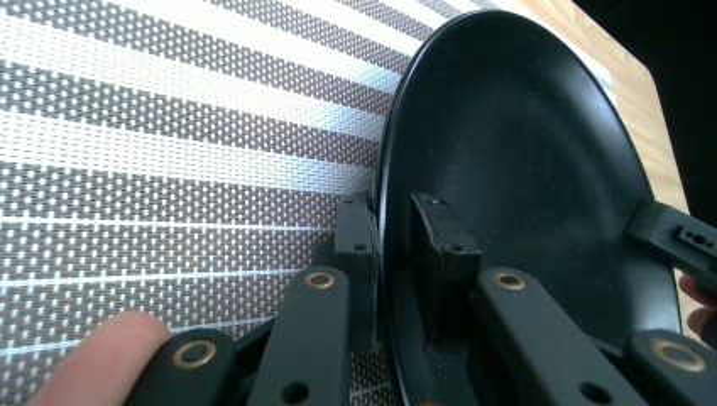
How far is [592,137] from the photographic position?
0.678 ft

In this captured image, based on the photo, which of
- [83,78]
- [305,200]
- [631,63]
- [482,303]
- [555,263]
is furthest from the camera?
[631,63]

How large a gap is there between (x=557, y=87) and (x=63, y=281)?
223 mm

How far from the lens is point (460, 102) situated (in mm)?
166

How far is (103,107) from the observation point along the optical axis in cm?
8.9

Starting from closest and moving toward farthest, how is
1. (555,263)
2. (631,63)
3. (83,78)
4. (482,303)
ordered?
1. (482,303)
2. (83,78)
3. (555,263)
4. (631,63)

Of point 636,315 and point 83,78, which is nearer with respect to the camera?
point 83,78

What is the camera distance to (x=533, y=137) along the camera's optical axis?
19.4 centimetres

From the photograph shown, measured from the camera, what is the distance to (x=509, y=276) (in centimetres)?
7.1

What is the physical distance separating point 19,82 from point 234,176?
0.05m

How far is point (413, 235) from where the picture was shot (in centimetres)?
10.0

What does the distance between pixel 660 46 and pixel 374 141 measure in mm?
1287

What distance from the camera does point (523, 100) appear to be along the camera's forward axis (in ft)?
0.62

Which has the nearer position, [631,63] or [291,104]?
[291,104]

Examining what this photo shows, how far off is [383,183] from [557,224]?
141mm

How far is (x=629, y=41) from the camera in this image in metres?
1.08

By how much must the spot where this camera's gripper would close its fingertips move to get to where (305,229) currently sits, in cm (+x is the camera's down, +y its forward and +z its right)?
(0.1, 0.2, -2.6)

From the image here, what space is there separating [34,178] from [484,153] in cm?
16.3

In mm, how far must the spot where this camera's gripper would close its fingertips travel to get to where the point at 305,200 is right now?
28

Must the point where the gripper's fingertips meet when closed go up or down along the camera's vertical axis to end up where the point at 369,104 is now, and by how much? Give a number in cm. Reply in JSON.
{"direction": "up", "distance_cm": 4.6}

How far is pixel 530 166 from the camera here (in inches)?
7.53

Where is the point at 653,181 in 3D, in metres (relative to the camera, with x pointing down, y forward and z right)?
(-0.022, 0.366, 0.297)

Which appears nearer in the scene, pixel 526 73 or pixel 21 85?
pixel 21 85

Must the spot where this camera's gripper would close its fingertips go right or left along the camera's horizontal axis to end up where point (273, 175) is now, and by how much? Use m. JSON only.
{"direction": "left", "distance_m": 0.036}

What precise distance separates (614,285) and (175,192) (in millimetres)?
217

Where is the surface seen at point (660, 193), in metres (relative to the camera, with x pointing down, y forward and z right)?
(-0.010, 0.372, 0.308)

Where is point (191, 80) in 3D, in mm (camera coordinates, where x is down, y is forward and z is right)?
(-35, 103, -47)
